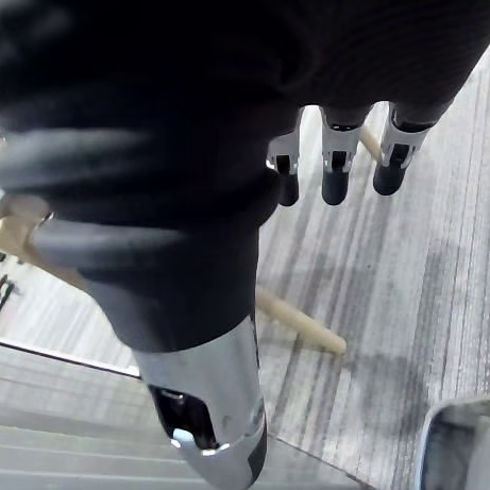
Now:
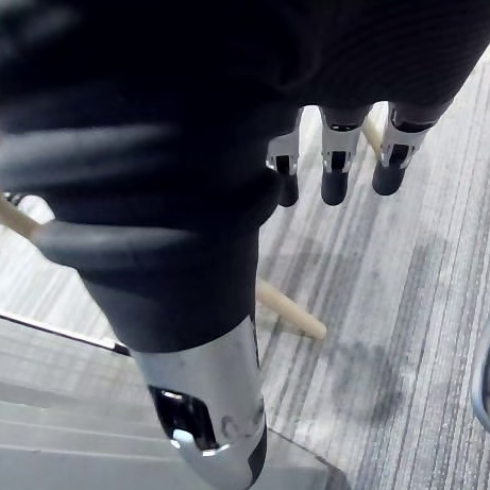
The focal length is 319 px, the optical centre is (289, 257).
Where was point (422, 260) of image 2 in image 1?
[436, 268]
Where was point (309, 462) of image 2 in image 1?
[340, 480]
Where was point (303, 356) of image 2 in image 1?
[325, 372]
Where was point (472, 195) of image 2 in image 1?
[481, 199]
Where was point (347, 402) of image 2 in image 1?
[373, 416]
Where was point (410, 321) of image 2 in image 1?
[430, 330]
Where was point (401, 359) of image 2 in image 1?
[424, 369]
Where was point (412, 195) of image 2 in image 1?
[421, 204]
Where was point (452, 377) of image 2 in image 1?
[478, 384]
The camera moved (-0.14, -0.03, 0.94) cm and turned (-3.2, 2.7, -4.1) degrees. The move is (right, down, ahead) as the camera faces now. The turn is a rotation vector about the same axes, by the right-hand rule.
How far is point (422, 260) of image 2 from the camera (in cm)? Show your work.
Same point in image 1: (436, 268)
Lens distortion: small
Without the rotation = (436, 268) rotated by (3.2, -2.7, 4.1) degrees = (417, 260)
Disparity in x = 417 - 422 = -5 px, too small to triangulate
Depth: about 42.2 cm
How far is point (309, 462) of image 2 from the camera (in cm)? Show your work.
Same point in image 1: (340, 480)
Lens distortion: small
Without the rotation = (340, 480) rotated by (3.2, -2.7, 4.1) degrees = (308, 456)
Disparity in y = 456 - 462 = -6 px, too small to triangulate
Depth: about 36.4 cm
